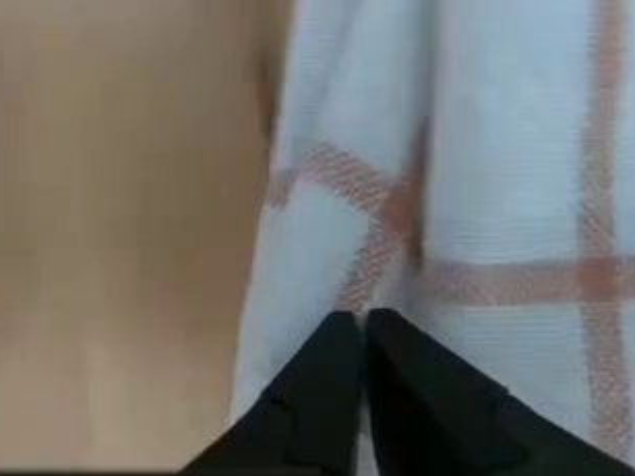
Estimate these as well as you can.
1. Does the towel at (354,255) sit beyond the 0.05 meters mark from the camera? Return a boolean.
true
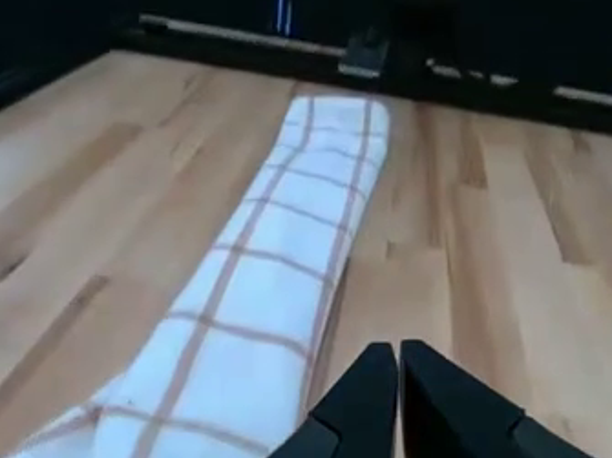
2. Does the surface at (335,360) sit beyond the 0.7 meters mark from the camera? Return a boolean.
false
